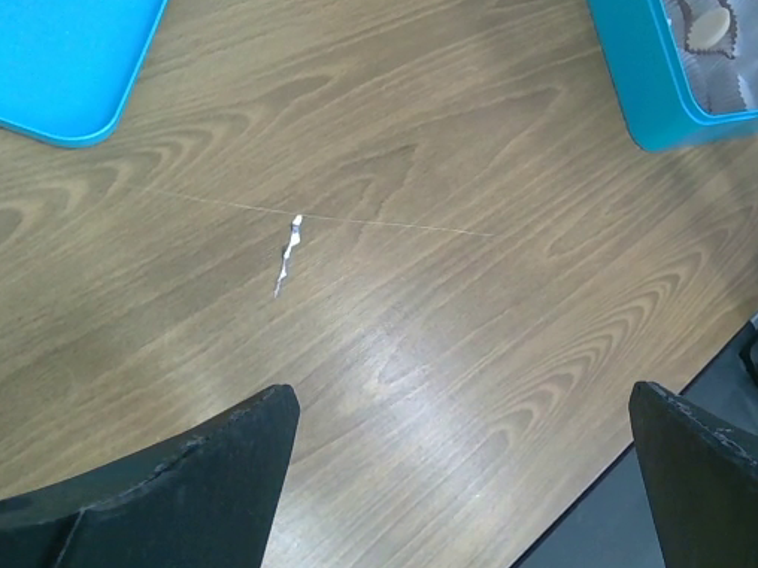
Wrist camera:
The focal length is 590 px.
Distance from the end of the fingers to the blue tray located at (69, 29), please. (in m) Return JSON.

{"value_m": 0.280}

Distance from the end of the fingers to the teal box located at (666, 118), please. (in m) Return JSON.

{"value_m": 0.353}

